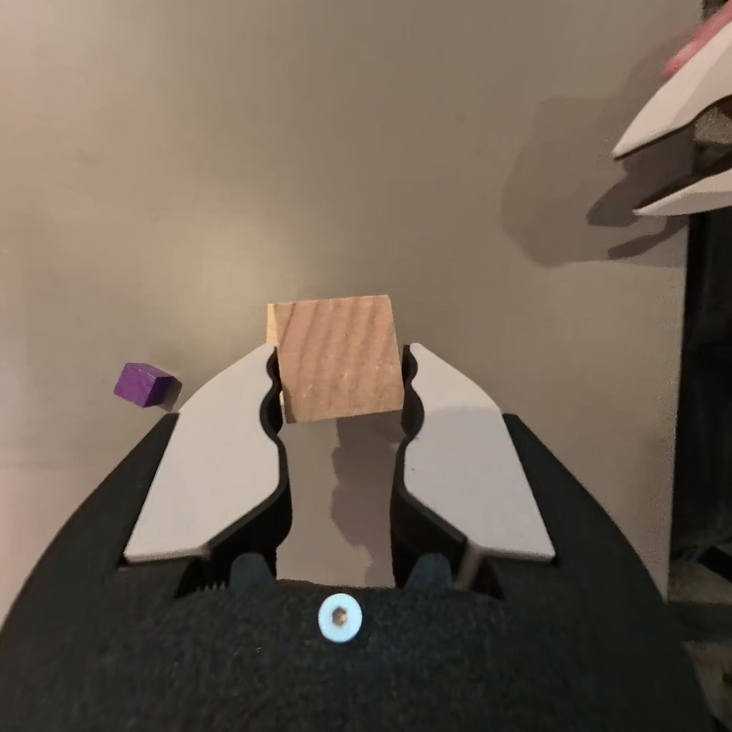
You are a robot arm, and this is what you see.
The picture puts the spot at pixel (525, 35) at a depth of 23.0 cm.
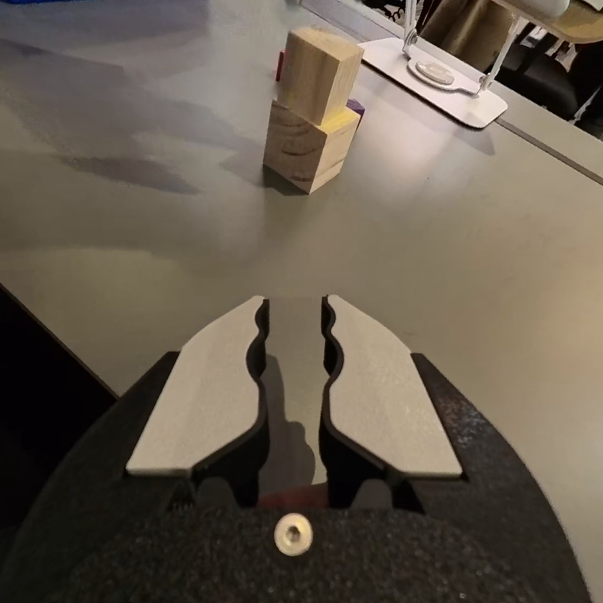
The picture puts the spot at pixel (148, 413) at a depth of 7.1 cm.
